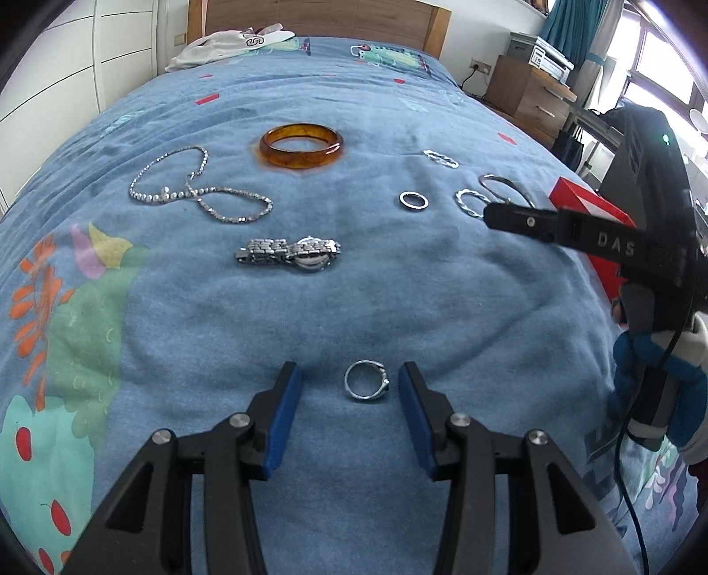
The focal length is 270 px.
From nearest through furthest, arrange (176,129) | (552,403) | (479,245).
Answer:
(552,403), (479,245), (176,129)

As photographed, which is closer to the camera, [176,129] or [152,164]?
[152,164]

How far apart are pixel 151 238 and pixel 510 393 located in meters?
0.225

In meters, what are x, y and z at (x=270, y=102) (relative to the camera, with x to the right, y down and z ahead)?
(-0.103, -0.251, 0.272)

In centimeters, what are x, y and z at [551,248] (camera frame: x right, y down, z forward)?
(17.1, -4.3, 18.3)

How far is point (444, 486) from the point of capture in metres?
0.089

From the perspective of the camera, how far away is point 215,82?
38.6 cm

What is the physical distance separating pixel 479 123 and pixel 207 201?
0.545 m

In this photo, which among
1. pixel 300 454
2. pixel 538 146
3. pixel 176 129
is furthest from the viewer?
pixel 538 146

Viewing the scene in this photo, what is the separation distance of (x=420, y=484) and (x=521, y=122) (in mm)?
1955

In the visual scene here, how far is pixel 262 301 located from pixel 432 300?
8.8cm

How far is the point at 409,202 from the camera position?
18.6cm

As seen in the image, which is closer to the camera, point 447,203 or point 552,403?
point 552,403

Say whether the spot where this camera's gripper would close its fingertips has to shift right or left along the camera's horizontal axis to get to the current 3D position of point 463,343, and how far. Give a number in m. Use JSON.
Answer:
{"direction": "right", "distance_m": 0.058}

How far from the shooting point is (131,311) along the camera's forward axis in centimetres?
10.9

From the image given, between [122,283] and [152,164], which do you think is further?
[152,164]

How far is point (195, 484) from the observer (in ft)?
0.252

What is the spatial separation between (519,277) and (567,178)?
0.420 m

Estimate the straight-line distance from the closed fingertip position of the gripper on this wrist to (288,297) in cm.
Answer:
4.7

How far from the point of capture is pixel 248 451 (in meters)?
0.066

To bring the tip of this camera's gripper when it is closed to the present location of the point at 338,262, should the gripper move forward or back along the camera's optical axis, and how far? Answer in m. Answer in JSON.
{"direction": "forward", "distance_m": 0.019}

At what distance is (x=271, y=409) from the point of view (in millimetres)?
82

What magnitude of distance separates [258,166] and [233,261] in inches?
3.79

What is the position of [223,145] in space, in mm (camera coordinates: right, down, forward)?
(-116, -139, 200)

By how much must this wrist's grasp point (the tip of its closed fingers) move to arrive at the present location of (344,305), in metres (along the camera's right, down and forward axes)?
(-0.003, -0.031, 0.005)

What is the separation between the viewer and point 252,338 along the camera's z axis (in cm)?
11.8

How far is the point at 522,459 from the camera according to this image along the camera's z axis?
0.197 ft
